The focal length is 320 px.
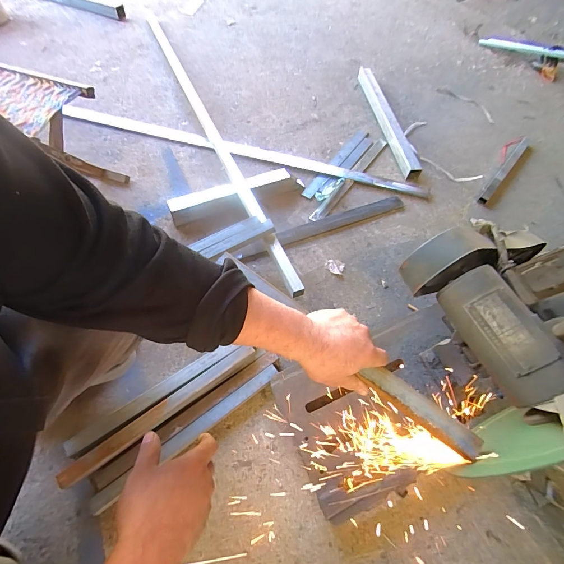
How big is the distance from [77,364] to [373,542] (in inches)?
25.04

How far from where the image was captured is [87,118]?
118.8 cm

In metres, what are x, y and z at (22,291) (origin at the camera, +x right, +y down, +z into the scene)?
(-0.218, 0.008, 0.269)

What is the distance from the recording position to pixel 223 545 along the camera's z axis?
60.6 cm

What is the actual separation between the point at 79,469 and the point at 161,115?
122.3 cm

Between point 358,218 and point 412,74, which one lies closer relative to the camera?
point 358,218

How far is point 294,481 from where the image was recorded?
0.67m

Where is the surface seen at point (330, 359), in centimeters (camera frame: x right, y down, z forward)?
(6.0, 9.5, 39.4)

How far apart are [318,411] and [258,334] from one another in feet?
1.29

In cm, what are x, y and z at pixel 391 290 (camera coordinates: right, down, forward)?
(31.8, 2.5, 93.3)

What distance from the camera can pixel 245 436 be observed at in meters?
0.71

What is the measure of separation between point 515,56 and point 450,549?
217.8cm

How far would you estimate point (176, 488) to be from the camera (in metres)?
0.33

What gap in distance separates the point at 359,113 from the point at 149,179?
899 mm

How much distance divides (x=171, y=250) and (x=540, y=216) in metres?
1.30

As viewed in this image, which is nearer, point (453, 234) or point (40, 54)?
point (453, 234)

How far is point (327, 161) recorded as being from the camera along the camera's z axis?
1.18m

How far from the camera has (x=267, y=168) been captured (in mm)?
1120

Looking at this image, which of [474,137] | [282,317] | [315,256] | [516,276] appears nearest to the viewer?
[282,317]

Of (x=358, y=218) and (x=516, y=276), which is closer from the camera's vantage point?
(x=516, y=276)

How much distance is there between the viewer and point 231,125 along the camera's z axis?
1264mm

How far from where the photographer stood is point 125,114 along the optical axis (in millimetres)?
1238

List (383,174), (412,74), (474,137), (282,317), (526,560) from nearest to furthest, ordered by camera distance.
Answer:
(282,317)
(526,560)
(383,174)
(474,137)
(412,74)
